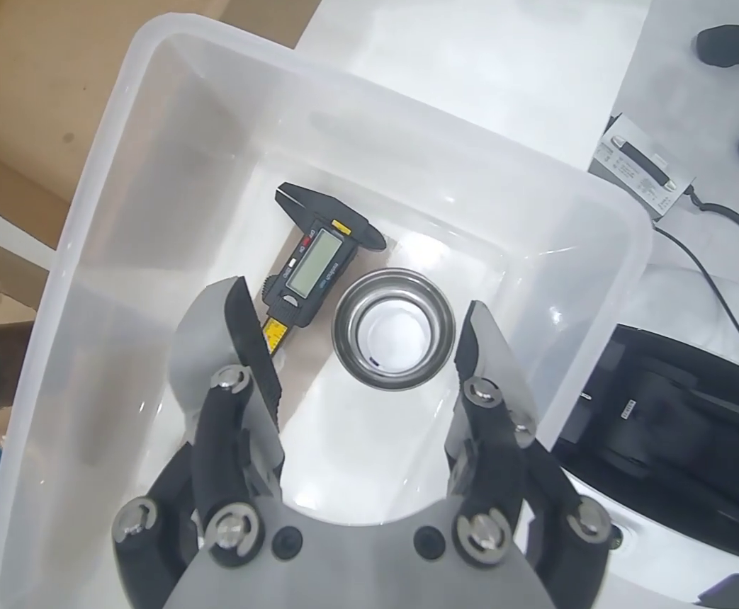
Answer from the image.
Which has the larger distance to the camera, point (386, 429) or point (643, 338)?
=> Point (643, 338).
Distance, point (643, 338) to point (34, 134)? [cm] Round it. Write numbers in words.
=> Eighty-five centimetres.
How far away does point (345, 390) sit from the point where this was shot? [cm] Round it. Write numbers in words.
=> Twenty-two centimetres.
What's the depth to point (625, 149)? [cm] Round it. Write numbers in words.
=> Eighty-one centimetres.
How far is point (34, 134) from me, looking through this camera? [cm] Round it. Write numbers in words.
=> Twenty-two centimetres.
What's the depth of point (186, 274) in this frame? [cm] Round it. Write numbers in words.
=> Twenty centimetres.
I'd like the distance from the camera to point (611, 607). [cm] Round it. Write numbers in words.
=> Ninety-six centimetres.
